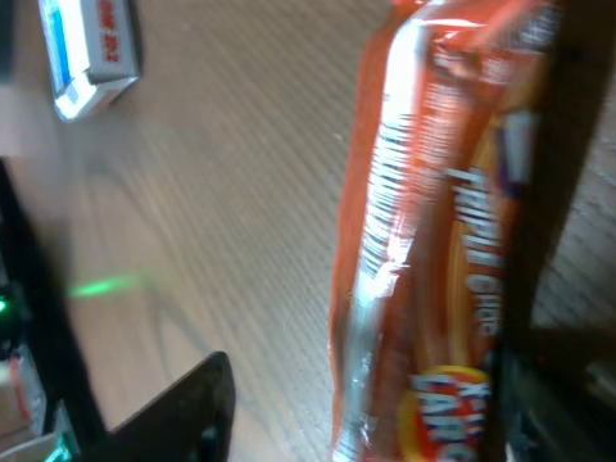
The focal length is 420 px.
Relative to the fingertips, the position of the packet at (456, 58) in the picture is higher.
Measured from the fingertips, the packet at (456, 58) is 70 mm away.
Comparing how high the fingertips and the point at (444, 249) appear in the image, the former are lower.
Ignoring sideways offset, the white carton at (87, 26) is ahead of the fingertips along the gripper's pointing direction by 133 mm.
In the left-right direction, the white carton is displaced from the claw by 124 mm left.
